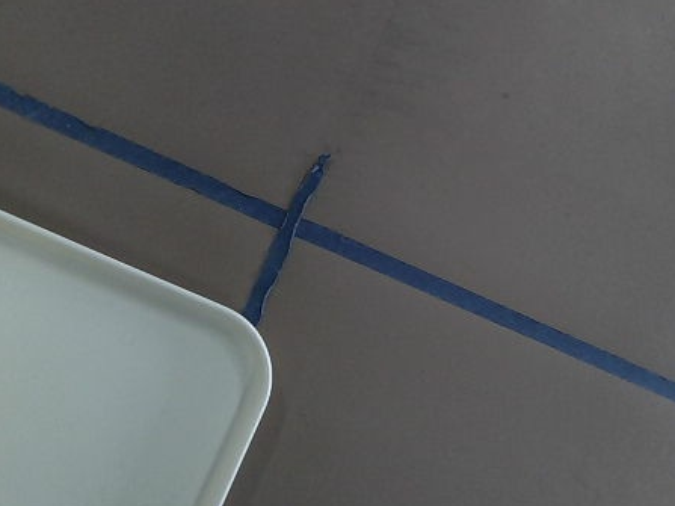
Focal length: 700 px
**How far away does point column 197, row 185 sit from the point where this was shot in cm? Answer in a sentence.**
From where the picture was taken, point column 197, row 185 is about 33.5 cm away.

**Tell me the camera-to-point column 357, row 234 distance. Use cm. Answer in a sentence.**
Point column 357, row 234 is at a depth of 34.8 cm.

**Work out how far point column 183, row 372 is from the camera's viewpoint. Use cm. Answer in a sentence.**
Point column 183, row 372 lies at roughly 32.2 cm from the camera.

